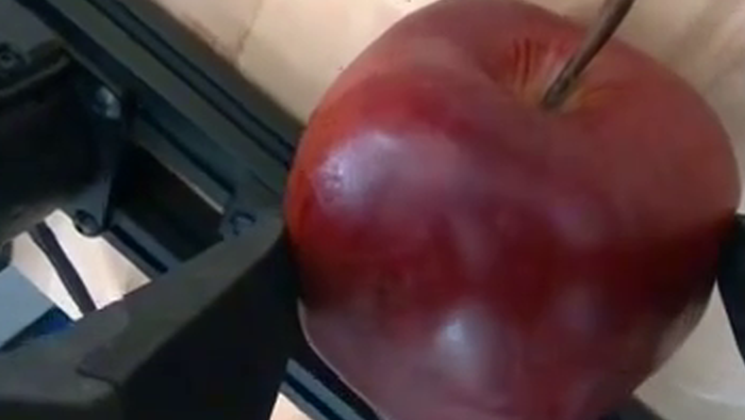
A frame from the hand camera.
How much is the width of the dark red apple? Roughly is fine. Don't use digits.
Six centimetres.
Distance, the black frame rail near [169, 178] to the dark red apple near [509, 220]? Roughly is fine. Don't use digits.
Twelve centimetres.
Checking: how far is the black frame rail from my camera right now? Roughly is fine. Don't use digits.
Seventeen centimetres.
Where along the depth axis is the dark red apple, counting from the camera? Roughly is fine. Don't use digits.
Eight centimetres.
